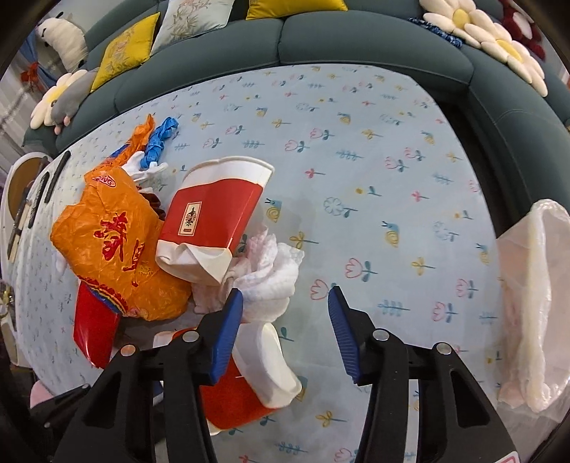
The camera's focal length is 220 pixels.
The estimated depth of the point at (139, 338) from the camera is 15.4 centimetres.
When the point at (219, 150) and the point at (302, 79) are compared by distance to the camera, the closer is the point at (219, 150).
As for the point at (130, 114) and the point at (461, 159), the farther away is the point at (130, 114).
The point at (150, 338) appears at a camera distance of 15.3 centimetres.
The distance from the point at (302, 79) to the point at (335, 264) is 25.9 centimetres.
